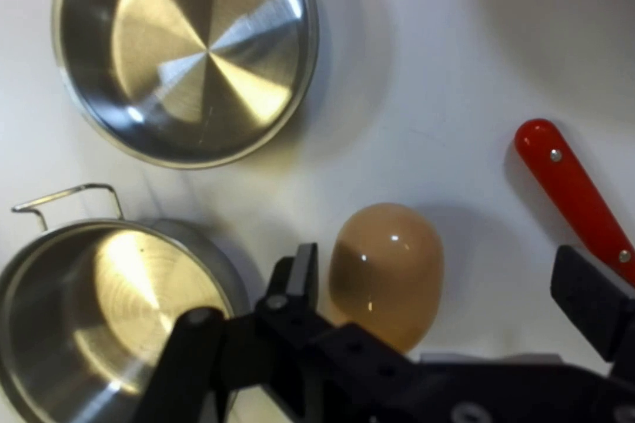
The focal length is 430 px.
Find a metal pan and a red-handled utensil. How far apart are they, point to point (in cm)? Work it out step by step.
Metal pan: at (187, 76), depth ~ 18.8 cm
Red-handled utensil: at (588, 205), depth ~ 17.0 cm
Offset in the image plane ~ 17.4 cm
Depth offset = 18.8 - 17.0 = 1.8 cm
Distance = sqrt(offset in the image plane**2 + depth offset**2) = sqrt(17.4**2 + 1.8**2) = 17.5 cm
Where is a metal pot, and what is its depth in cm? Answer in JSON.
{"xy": [110, 316], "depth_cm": 21.0}
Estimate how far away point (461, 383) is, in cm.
8.5
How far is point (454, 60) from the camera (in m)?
0.185
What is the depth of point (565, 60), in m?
0.182
